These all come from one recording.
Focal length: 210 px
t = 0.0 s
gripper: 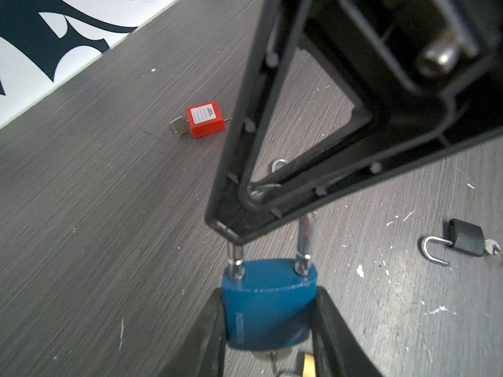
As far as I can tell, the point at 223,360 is 3.7 in from the camera.
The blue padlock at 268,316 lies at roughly 3.2 in from the camera.
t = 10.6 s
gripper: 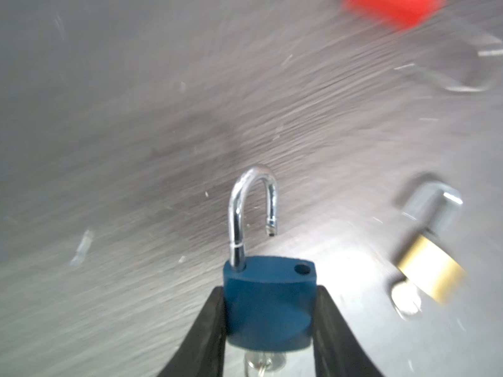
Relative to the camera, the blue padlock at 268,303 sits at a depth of 3.3 in.
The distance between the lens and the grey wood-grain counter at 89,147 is 5.4 in.
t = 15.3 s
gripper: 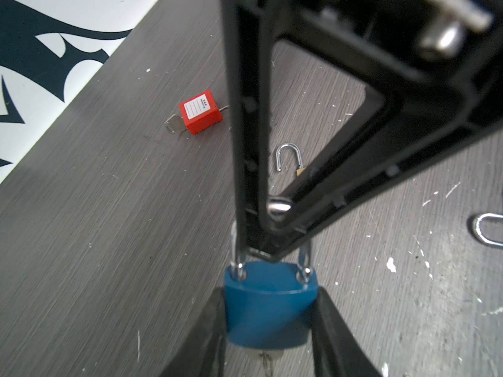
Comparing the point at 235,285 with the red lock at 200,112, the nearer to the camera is the point at 235,285.
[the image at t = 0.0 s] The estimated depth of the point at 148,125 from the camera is 12.8 in.
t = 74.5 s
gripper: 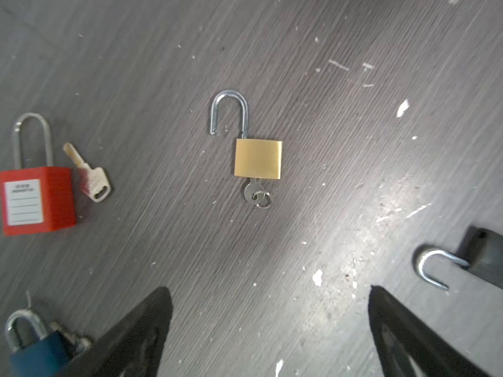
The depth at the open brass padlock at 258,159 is 6.1 in.
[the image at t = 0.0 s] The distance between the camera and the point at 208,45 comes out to 15.8 in.
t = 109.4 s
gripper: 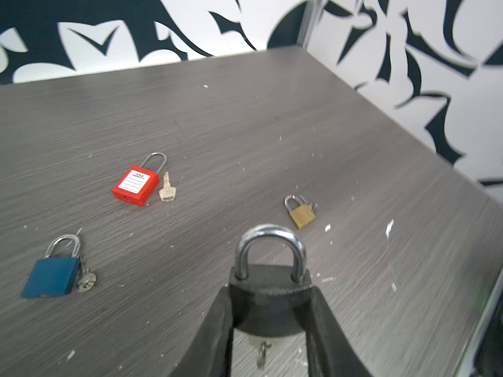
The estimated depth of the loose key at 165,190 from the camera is 12.8 in.
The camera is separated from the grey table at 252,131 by 16.7 in.
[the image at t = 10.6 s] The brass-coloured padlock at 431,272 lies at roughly 5.1 in from the camera.
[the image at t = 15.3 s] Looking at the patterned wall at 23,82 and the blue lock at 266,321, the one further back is the patterned wall.
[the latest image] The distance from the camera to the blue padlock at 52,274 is 9.5 in.
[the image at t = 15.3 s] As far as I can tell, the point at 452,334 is 6.1 in from the camera.
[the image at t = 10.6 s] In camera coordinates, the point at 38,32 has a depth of 5.2 in.
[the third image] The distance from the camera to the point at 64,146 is 13.6 in.
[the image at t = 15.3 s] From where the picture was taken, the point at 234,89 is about 1.7 in away.
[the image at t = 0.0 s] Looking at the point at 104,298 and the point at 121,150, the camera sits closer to the point at 104,298.
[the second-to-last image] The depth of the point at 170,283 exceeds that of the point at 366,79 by 1.1 in.
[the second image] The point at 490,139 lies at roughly 5.1 in from the camera.
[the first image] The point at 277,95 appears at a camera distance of 1.9 in.
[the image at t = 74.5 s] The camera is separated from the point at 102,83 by 7.1 in.
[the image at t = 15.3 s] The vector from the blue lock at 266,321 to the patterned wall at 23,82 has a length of 20.0 in.
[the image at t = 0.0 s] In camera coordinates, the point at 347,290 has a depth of 8.4 in.
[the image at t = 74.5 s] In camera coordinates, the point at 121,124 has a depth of 7.0 in.
